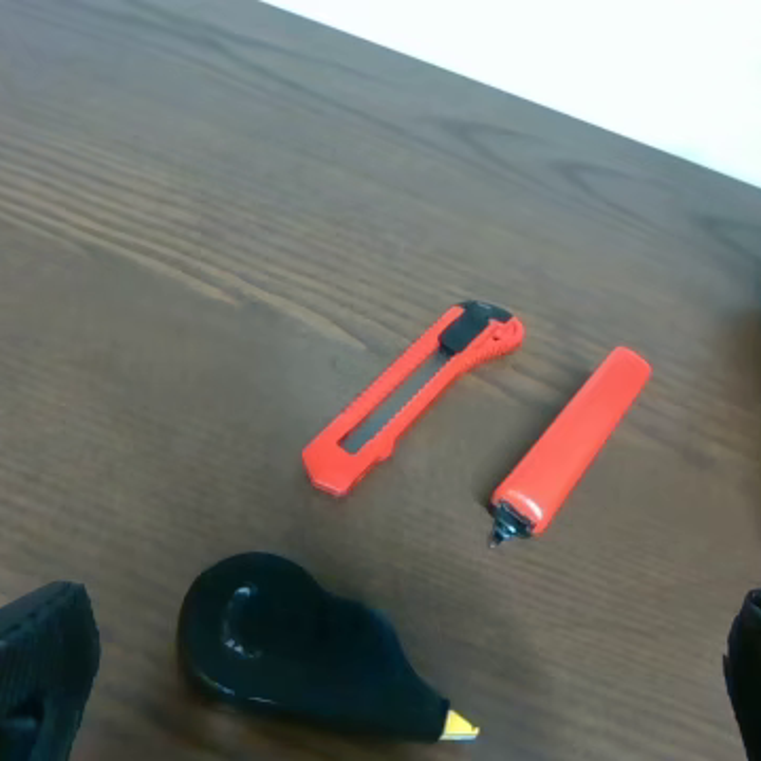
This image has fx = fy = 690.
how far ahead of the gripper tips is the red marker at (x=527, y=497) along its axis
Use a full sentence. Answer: Measured along the approach axis, the fingertips are short of the red marker at (x=527, y=497) by 0.137 m.
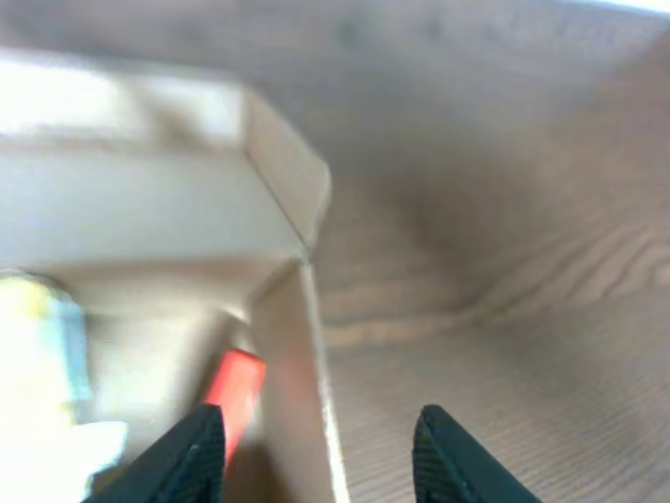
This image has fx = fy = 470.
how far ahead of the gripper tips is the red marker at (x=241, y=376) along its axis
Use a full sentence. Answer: Measured along the approach axis, the fingertips are short of the red marker at (x=241, y=376) by 0.116 m.
